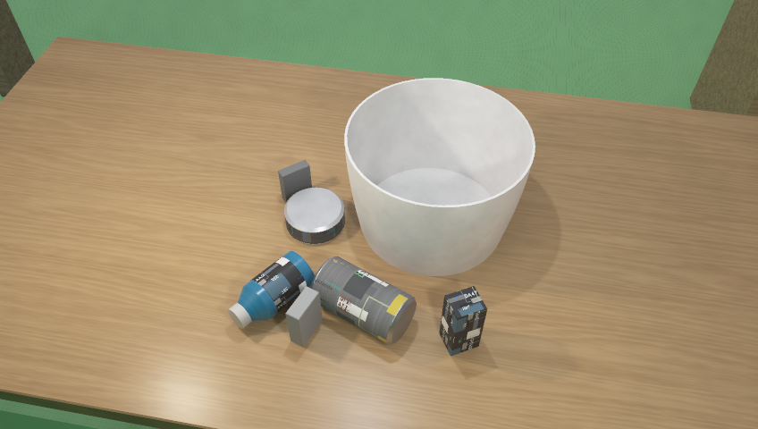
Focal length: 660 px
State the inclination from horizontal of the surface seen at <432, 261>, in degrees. Roughly 81°
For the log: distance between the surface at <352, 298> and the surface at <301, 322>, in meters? Roughly 0.068 m
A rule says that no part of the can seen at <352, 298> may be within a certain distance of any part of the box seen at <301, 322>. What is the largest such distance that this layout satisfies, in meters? Roughly 0.004 m
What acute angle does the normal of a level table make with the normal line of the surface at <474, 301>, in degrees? Roughly 0°
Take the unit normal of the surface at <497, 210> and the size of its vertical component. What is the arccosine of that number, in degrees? Roughly 86°
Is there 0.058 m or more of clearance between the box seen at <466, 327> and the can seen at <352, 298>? No
